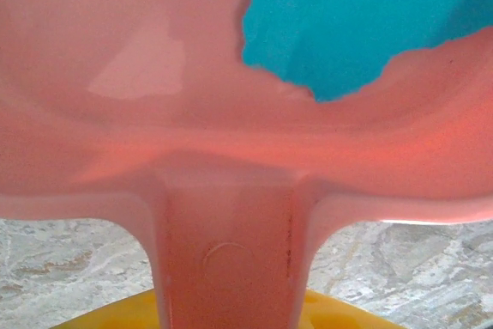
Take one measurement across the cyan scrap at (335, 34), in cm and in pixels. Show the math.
True size ≈ 5.1 cm
Endpoints: (243, 34), (470, 34)
Size in the image = 470 - 243 = 227 px
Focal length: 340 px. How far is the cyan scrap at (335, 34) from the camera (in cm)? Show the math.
Distance = focal length · true size / size in the image = 340 · 5.1 / 227 = 7.6 cm
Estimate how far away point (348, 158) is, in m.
0.068
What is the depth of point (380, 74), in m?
0.081
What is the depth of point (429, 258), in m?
0.135
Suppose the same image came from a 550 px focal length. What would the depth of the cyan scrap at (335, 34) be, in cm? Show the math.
Distance = focal length · true size / size in the image = 550 · 5.1 / 227 = 12.4 cm
